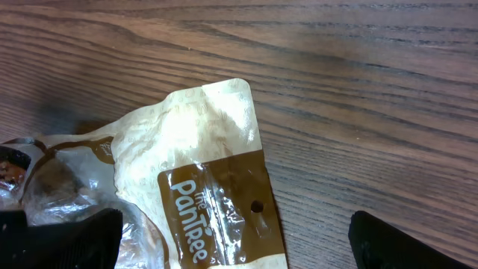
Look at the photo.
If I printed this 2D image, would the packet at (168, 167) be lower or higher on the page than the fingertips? higher
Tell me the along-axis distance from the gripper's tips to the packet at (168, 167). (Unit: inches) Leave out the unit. 1.9
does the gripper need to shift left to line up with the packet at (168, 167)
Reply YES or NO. YES
